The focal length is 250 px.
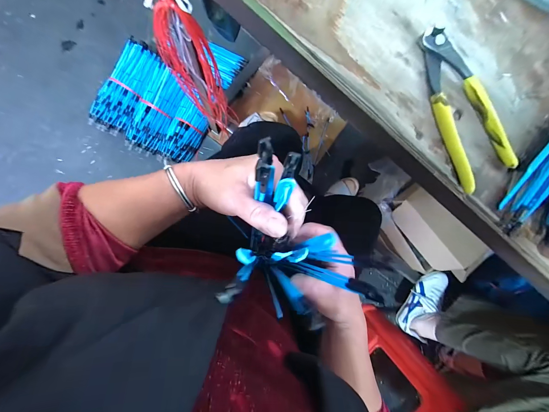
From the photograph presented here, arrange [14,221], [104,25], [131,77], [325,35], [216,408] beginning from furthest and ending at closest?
[104,25] → [131,77] → [325,35] → [14,221] → [216,408]

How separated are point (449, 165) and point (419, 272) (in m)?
0.768

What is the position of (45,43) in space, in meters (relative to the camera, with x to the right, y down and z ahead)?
(-0.854, -0.605, 0.918)

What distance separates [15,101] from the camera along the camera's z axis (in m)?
0.917

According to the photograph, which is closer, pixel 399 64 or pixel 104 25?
pixel 399 64

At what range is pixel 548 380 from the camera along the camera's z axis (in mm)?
487

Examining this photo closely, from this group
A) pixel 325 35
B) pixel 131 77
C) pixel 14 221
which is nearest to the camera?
pixel 14 221

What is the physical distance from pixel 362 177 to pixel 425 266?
0.389 meters

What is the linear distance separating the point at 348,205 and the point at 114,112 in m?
0.842

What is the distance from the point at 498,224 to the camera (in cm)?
27.1

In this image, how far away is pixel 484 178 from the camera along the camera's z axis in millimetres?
267

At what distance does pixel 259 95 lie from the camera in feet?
3.393

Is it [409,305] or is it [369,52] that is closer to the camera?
[369,52]

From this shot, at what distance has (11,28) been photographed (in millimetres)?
888

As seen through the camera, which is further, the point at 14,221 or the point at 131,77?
the point at 131,77

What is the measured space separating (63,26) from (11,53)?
0.206 m

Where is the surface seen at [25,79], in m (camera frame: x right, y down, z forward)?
(-0.926, -0.471, 0.916)

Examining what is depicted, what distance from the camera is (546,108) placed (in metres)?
0.283

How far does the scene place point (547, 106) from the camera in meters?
0.284

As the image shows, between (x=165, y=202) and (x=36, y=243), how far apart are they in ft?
0.318

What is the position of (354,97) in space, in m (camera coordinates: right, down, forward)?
(0.081, -0.111, 0.251)

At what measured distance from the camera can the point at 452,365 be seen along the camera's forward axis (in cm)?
90.1

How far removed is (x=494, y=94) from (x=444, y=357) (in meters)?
1.047
